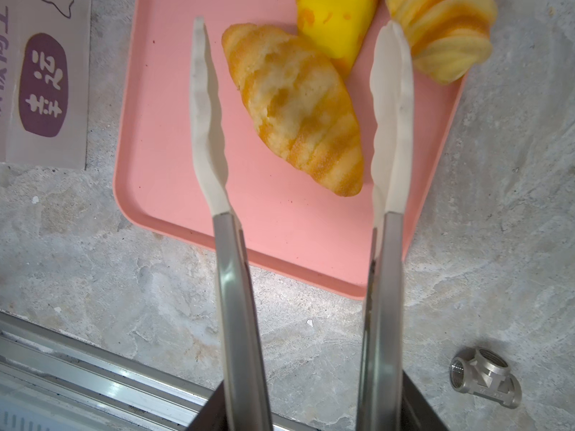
The width across the metal pipe fitting works out to 3.6 centimetres.
The real width of the golden fake bread at 295,96 is roughly 6.6 centimetres.
Looking through the camera, the metal pipe fitting is about 20.1 centimetres away.
